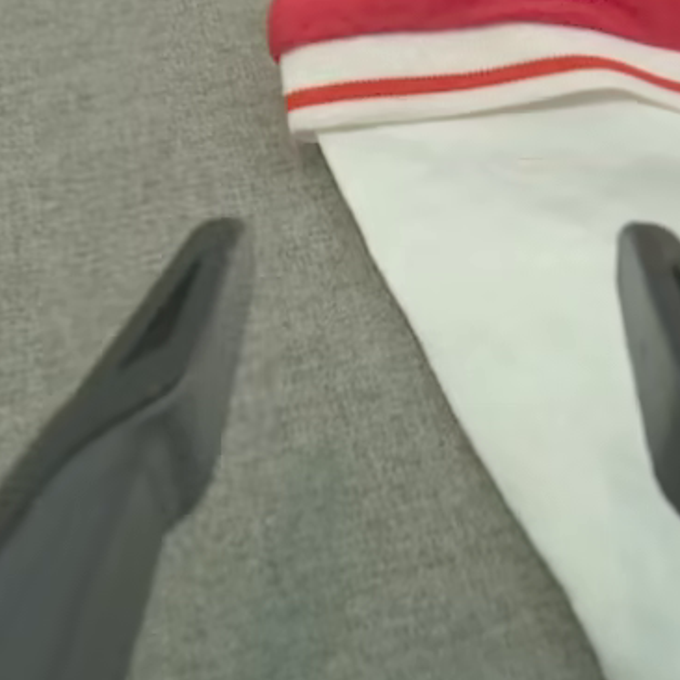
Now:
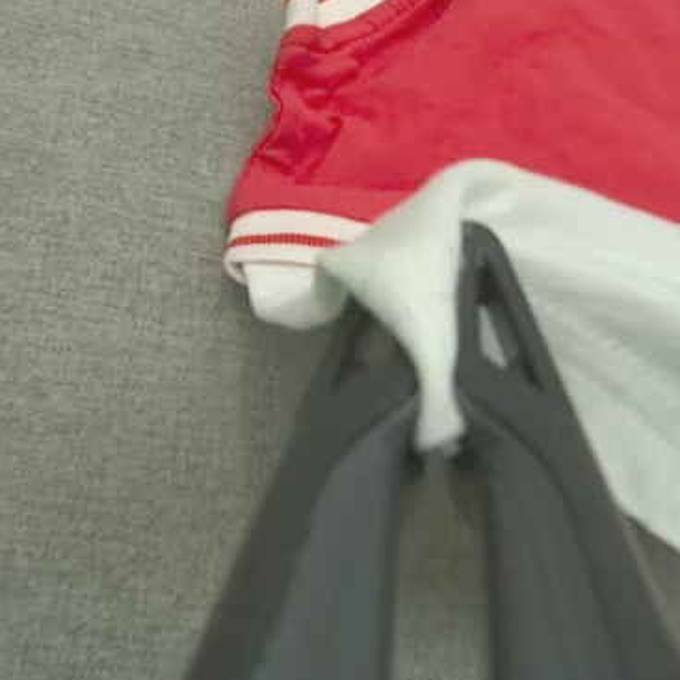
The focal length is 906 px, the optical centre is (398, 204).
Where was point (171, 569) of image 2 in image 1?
out of view
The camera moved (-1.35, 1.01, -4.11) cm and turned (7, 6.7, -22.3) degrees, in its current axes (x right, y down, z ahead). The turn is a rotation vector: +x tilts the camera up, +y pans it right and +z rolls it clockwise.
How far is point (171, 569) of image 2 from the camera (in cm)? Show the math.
Same point in image 1: out of view, so can't triangulate
Depth by eye ≈ 14.8 cm
